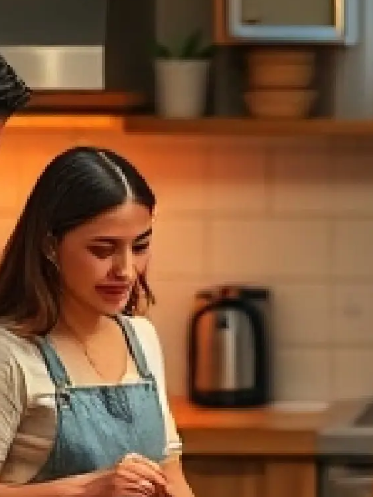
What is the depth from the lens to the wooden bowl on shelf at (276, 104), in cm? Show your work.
Opposite edges: (245, 104), (314, 104)
Actual size across the view ≈ 16.5 cm
Size in pixels = 314 - 245 = 69 px
Focal length ≈ 2390 px
Distance from the camera = focal length × actual size / size in pixels = 2390 × 16.5 / 69 = 571.5 cm
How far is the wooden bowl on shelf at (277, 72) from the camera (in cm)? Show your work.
Opposite edges: (247, 69), (315, 69)
Actual size across the view ≈ 16.3 cm
Size in pixels = 315 - 247 = 68 px
Distance from the camera = focal length × actual size / size in pixels = 2390 × 16.3 / 68 = 572.9 cm
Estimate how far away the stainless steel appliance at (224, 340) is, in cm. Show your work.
Opposite edges: (229, 286), (229, 408)
Actual size across the view ≈ 29.6 cm
Size in pixels = 408 - 286 = 122 px
Distance from the camera = focal length × actual size / size in pixels = 2390 × 29.6 / 122 = 579.9 cm
